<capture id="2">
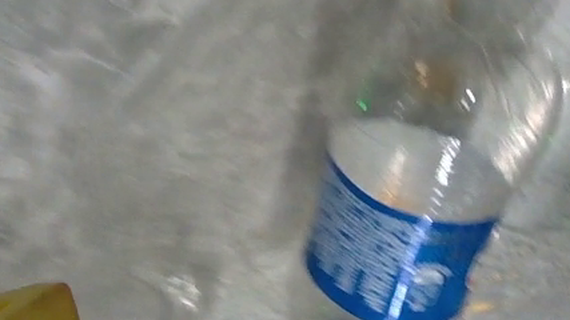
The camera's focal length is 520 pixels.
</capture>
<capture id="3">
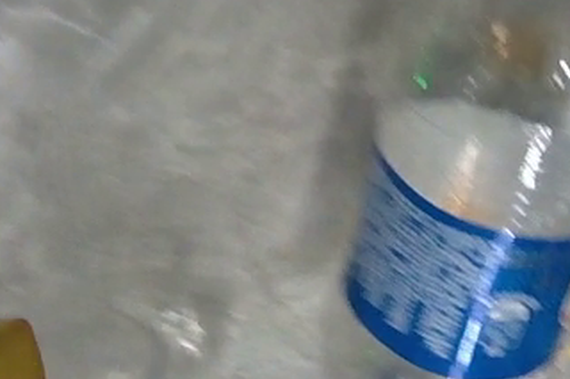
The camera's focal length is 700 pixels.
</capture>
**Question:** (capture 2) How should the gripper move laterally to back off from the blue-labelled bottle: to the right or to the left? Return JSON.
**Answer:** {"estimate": "left"}

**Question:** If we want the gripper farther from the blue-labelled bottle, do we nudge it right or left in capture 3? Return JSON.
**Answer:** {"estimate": "left"}

